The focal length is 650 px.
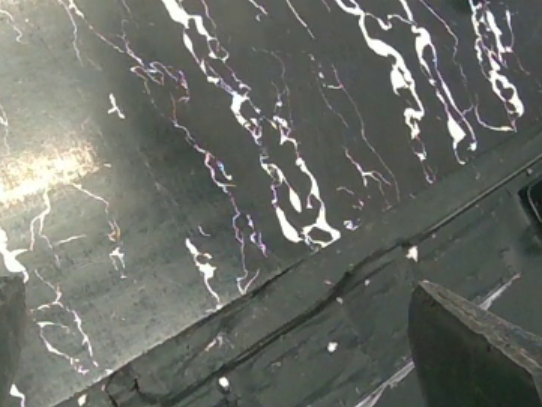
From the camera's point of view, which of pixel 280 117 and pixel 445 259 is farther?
pixel 445 259

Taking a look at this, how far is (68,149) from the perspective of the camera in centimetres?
35.2

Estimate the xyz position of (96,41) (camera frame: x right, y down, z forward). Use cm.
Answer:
(-10.3, -9.5, 37.6)

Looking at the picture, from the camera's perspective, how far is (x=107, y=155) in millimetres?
363

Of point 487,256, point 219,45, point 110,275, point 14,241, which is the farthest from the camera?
point 487,256

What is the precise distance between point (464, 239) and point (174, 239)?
230 millimetres

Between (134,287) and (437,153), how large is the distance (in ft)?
0.85

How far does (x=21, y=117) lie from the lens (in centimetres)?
34.3

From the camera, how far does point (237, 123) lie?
1.351ft

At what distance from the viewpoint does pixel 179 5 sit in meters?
0.41

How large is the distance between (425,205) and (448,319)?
0.36m

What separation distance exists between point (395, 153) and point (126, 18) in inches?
8.24

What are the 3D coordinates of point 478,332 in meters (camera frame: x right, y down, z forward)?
(0.035, 0.022, 0.114)

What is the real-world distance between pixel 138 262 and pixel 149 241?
14mm

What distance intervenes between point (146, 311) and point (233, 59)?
0.17m

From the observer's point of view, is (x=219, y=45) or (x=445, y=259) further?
(x=445, y=259)

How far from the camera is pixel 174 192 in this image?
14.90 inches

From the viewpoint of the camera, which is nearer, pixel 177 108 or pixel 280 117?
pixel 177 108

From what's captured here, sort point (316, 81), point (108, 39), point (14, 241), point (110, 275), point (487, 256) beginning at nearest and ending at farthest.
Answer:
point (14, 241)
point (110, 275)
point (108, 39)
point (316, 81)
point (487, 256)

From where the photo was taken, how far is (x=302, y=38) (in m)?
0.46

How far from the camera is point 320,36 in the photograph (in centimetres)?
46.5

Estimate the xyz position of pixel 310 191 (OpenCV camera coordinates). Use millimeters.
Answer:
(25, -8, 427)

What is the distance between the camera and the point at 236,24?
0.43 metres
